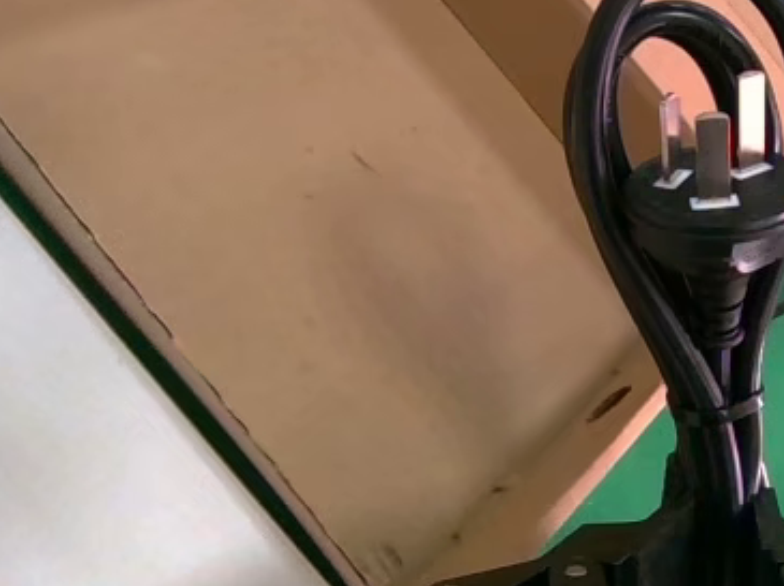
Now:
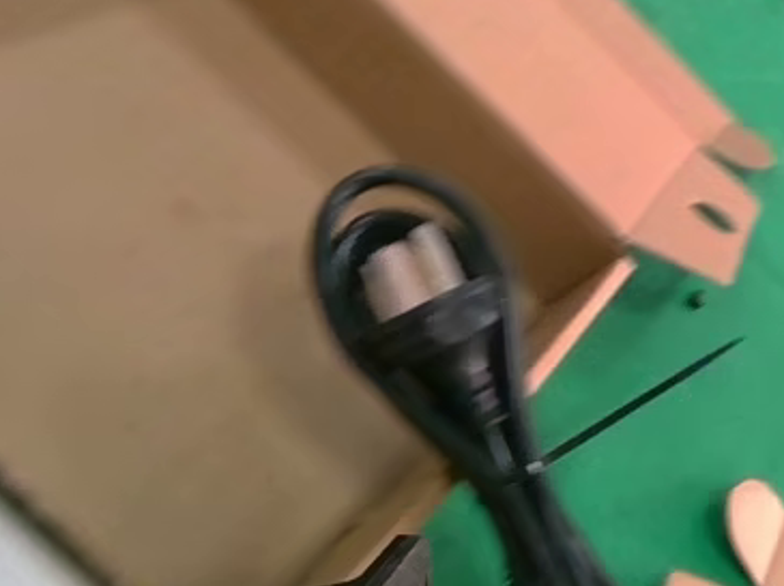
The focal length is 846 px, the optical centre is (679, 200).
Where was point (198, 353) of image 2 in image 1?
[368, 306]
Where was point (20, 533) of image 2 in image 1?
[213, 462]
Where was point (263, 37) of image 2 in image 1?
out of view
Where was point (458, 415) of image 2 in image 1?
moved
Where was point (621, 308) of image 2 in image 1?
hidden
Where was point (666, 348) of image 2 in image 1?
out of view
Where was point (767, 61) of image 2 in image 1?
out of view
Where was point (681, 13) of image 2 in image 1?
out of view
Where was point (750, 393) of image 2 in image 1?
out of view
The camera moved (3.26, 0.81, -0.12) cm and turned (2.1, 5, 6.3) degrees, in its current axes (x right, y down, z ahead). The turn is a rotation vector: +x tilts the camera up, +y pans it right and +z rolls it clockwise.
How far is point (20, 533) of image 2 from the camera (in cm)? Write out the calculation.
Match in image 1: (213, 462)
Lens distortion: too large to triangulate
Depth ≈ 21.4 cm
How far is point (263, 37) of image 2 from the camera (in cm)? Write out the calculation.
Match in image 1: out of view, so can't triangulate
Depth ≈ 35.0 cm
